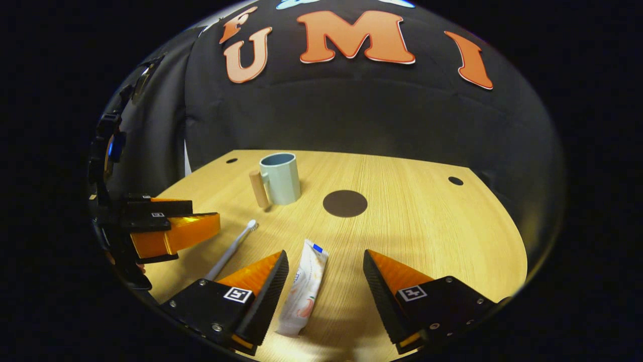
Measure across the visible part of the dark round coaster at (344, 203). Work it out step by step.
Real size: about 9.1 cm
Edges: (323, 204), (367, 204)
Apparent size = 367 - 323 = 44 px
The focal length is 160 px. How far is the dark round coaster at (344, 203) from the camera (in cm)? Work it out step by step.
Depth = focal length * real size / apparent size = 160 * 9.1 / 44 = 33.1 cm
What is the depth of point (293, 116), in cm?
53.5
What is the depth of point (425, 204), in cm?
29.5
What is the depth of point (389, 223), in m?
0.262
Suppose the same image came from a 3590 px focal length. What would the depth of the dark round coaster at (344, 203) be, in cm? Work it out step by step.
Depth = focal length * real size / apparent size = 3590 * 9.1 / 44 = 742.5 cm
